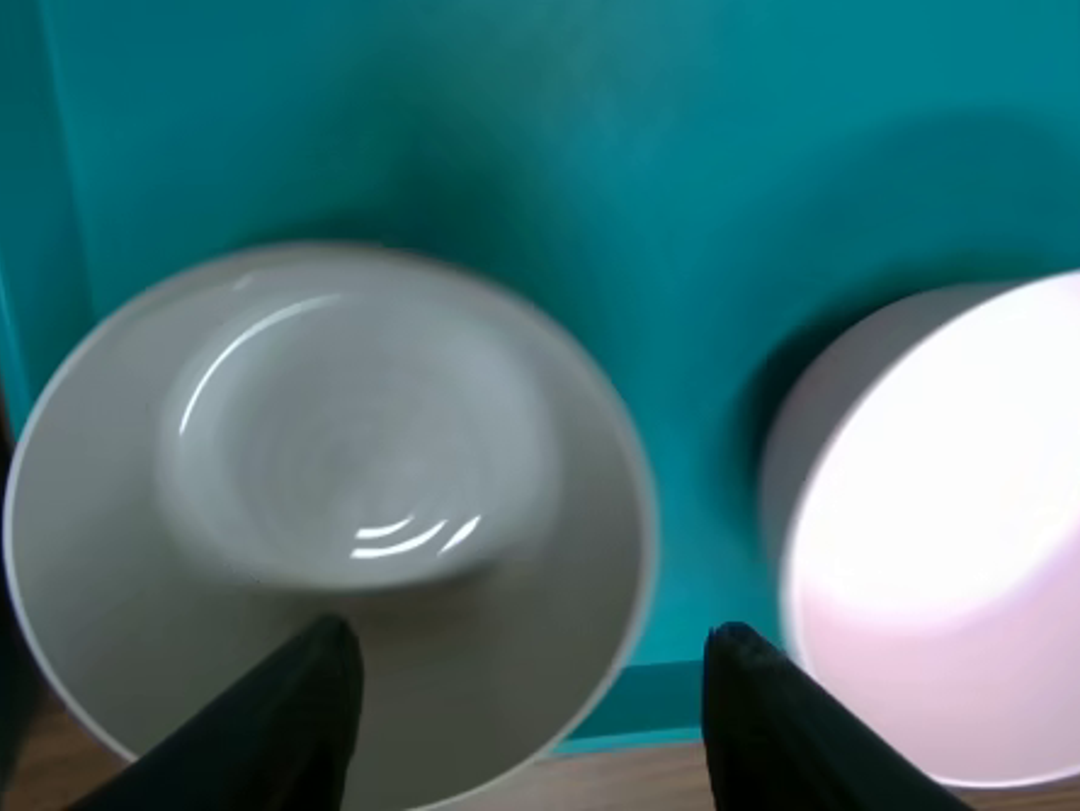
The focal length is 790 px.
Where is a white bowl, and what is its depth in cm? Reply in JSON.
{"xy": [331, 438], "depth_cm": 18.8}
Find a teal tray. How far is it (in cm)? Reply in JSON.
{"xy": [731, 134], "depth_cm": 18.1}
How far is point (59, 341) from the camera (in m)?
0.17
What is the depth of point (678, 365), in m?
0.19
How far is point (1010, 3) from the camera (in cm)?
17.9
